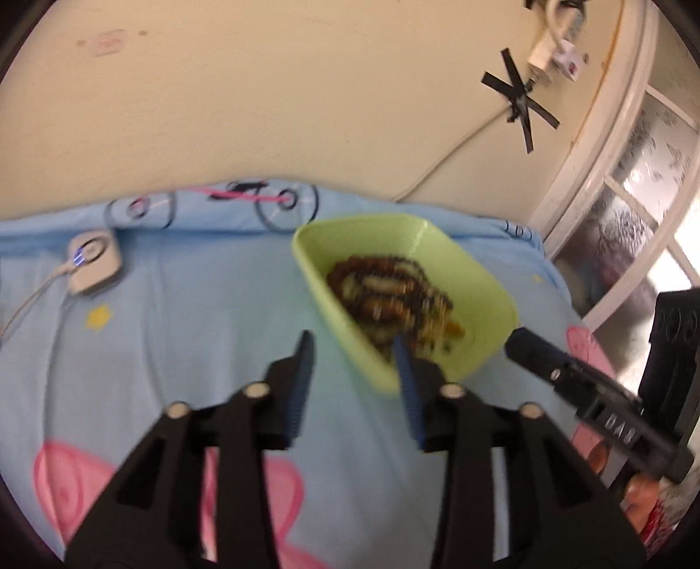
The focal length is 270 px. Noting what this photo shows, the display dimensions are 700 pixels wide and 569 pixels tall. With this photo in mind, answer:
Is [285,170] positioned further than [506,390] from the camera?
Yes

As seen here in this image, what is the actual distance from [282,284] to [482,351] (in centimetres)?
18.0

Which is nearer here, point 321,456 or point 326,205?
point 321,456

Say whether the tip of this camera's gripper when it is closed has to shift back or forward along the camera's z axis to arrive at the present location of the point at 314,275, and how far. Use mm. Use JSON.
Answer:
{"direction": "forward", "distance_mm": 55}

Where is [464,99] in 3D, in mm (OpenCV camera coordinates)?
(140, -227, 266)

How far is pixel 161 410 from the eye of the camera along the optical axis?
12.8 cm

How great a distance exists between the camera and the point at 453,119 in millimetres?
286

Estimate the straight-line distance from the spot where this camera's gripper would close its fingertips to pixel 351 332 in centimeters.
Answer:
3.1

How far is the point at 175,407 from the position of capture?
0.205ft

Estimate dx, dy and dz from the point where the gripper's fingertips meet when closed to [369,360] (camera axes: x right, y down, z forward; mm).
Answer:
(9, 12, 19)

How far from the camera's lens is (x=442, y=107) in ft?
0.882

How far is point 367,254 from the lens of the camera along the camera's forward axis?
0.938ft

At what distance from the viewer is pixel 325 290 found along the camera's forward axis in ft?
0.584

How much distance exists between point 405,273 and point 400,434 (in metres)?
0.160

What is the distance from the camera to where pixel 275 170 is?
0.268 m

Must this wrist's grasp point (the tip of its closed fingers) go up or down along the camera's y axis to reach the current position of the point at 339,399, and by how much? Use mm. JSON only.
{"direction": "down", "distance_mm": 51}

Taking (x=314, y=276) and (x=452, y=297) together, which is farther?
(x=452, y=297)

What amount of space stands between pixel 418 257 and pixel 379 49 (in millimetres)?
238

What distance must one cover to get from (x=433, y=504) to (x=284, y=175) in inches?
13.13

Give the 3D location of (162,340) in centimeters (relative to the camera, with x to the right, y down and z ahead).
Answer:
(-14.2, 4.6, 16.1)

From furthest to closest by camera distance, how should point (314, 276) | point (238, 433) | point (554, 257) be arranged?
point (554, 257)
point (314, 276)
point (238, 433)

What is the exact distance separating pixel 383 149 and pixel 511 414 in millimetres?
301

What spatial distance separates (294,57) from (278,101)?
1.87 inches

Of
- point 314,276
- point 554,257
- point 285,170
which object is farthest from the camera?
point 554,257

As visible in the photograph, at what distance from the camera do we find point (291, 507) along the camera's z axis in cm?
11.4

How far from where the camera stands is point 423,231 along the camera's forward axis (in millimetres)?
299

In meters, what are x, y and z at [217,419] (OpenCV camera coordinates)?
(-0.040, 0.042, 0.065)
